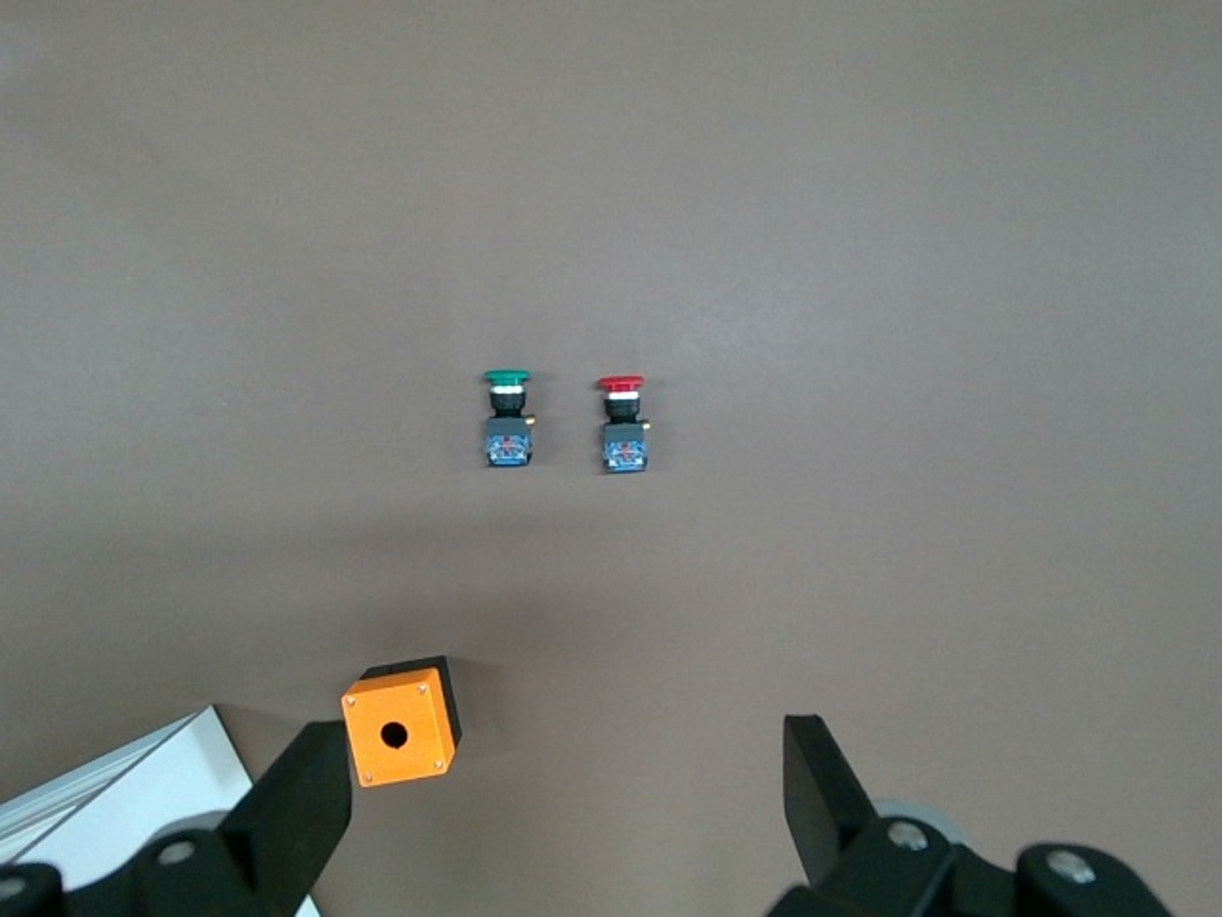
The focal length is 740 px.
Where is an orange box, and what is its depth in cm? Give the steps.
Pixel: (401, 715)
Edges: (391, 666), (412, 779)
Span in pixels = sqrt((412 - 391)^2 + (779 - 666)^2) = 115 px
Physical span ≈ 9.3 cm
Depth = focal length * physical span / span in pixels = 740 * 9.3 / 115 = 59.8 cm
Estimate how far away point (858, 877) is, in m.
0.096
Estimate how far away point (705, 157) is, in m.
0.612
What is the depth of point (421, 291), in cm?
62.3
